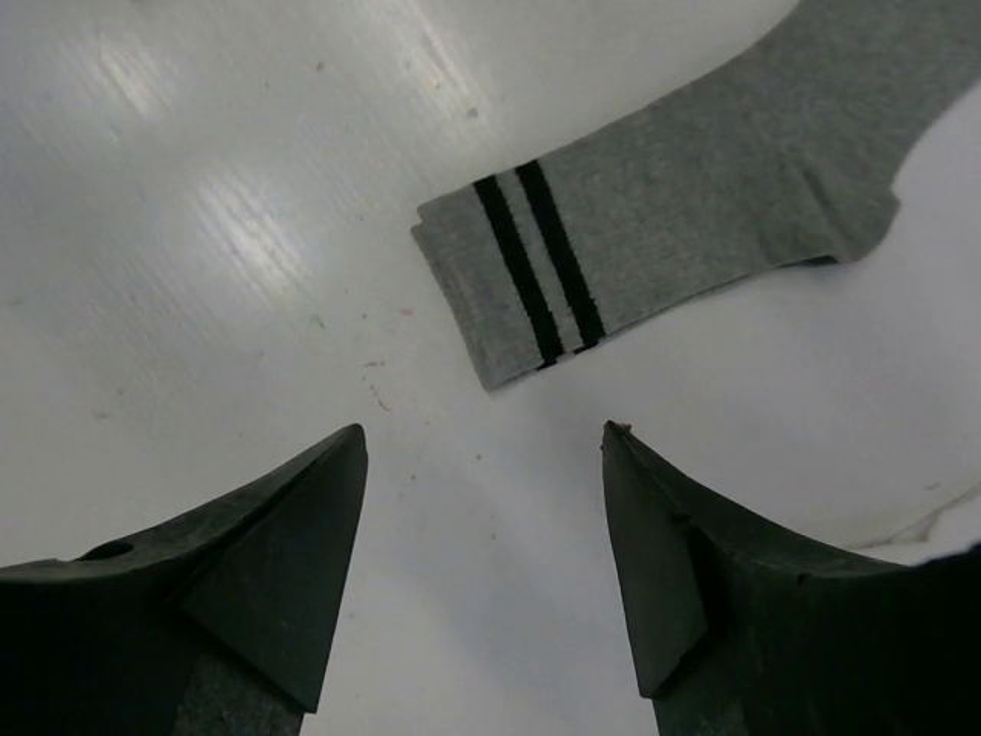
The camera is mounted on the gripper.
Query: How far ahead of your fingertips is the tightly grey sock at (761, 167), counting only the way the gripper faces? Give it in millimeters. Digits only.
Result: 136
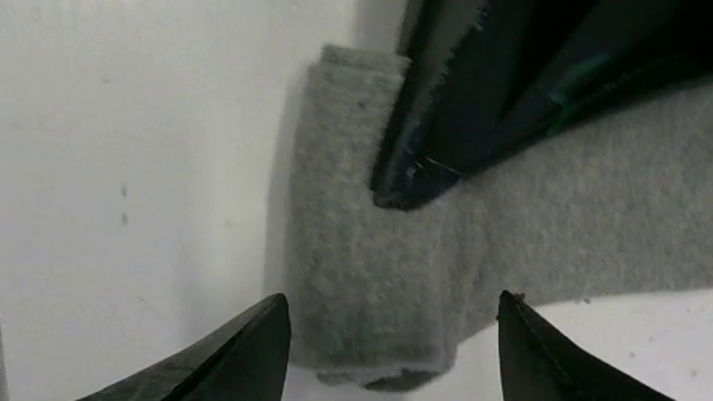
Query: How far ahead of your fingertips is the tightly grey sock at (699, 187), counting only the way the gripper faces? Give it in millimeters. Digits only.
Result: 67
